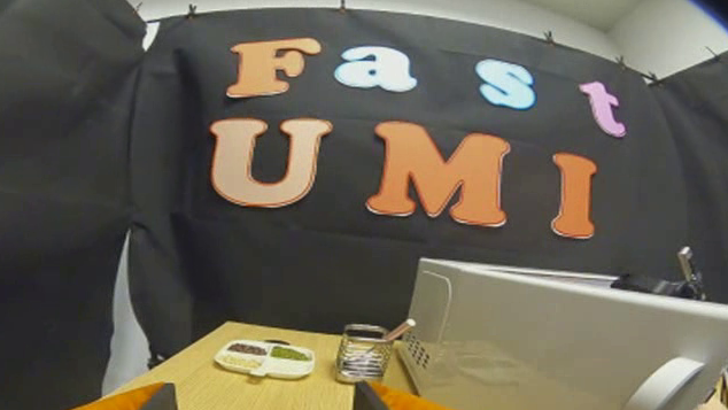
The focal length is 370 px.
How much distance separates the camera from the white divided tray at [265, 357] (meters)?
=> 0.563 meters
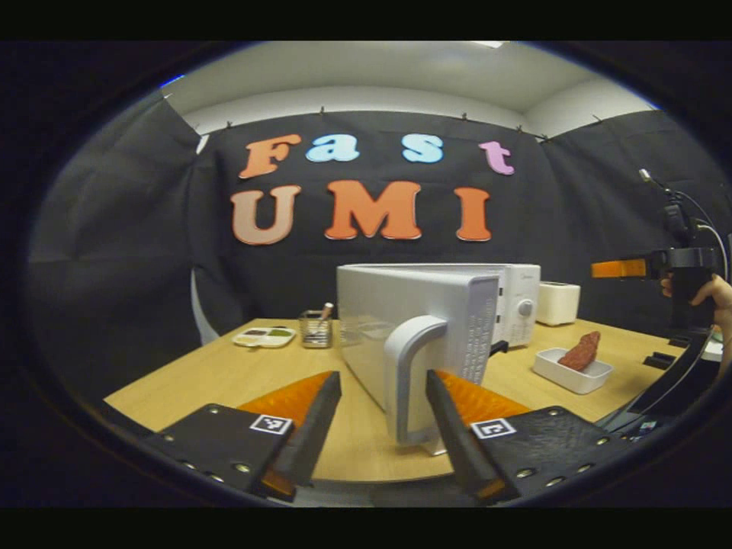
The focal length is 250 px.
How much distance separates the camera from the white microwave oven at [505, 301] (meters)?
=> 0.490 meters
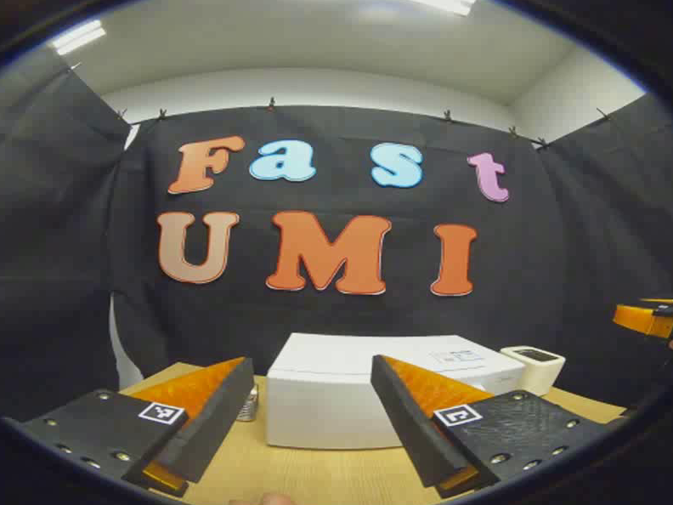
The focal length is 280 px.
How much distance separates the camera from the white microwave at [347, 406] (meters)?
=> 0.377 meters
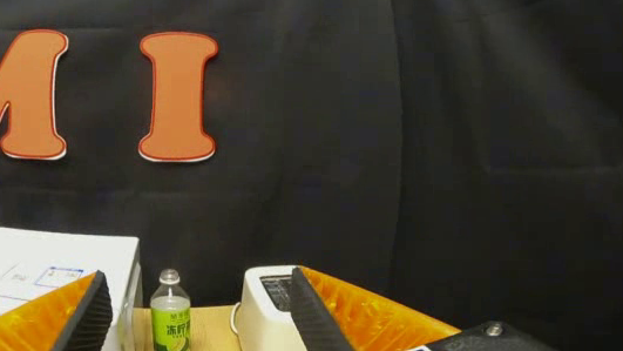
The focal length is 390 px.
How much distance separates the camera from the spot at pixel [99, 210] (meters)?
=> 0.701 meters
